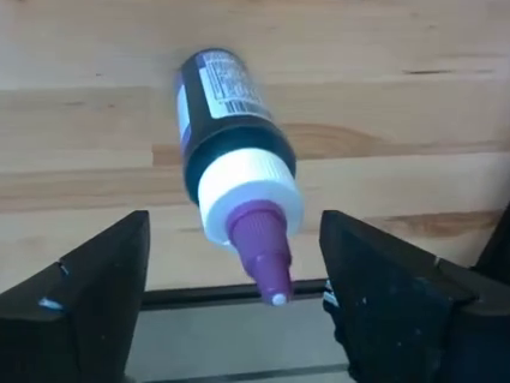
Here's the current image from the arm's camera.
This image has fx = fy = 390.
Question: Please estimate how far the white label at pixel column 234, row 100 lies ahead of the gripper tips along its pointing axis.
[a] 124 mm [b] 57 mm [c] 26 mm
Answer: c

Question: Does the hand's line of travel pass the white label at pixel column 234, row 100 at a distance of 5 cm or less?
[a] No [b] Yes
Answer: b

